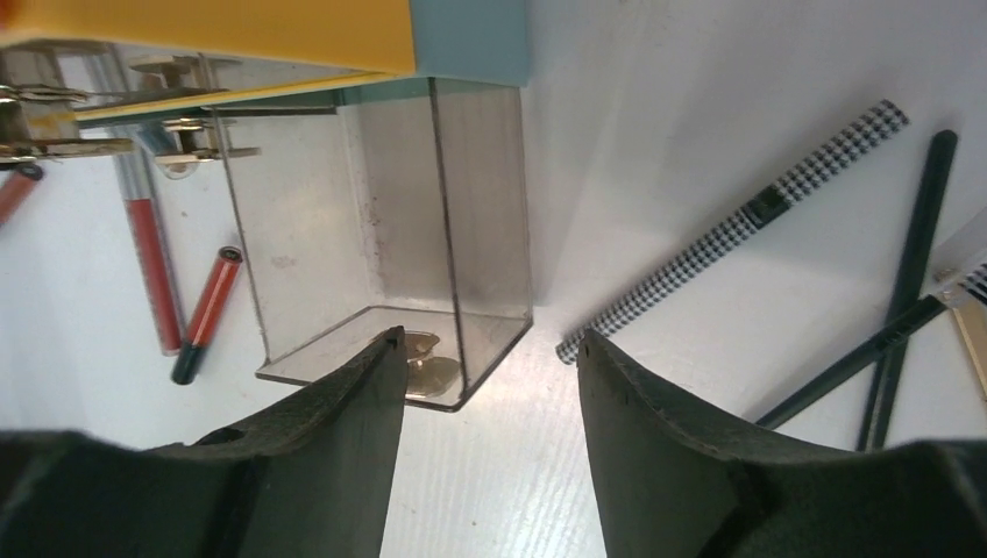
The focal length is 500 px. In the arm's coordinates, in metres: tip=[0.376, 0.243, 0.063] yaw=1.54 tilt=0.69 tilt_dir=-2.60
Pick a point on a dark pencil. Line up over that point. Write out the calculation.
Dark pencil: at (934, 183)
Going straight down, the gripper lands at: (549, 281)
Error right in the image ~ 0.111 m
Error up in the image ~ 0.045 m
Image right, in the arm's axes = (cos(yaw), sin(yaw)) = (cos(1.54), sin(1.54)) = (0.031, 1.000)
Image up, in the arm's axes = (-sin(yaw), cos(yaw)) = (-1.000, 0.031)
Move = error right * image right + error up * image up = 0.111 * (0.031, 1.000) + 0.045 * (-1.000, 0.031) = (-0.042, 0.112) m
Goal = tip + move = (0.376, 0.243) + (-0.042, 0.112) = (0.334, 0.355) m
Length of the move = sqrt((-0.042)**2 + 0.112**2) = 0.120 m
Lined up already (within 0.02 m)? 0.120 >= 0.02, so no
